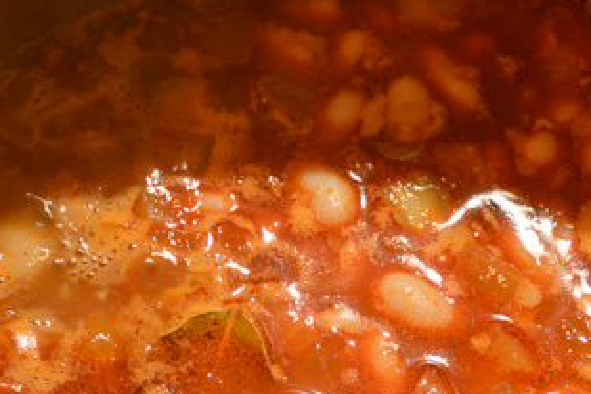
Looking at the white bean at pixel (415,301), how wide is it? Tell me briefly. -> Approximately 0.3 in.
Length of the white bean at pixel (415,301)? Tell me briefly. -> Best guess, 0.6 in.
Distance of the white bean at pixel (415,301) from the lens? Tell me briefly. -> Its depth is about 11.4 in.
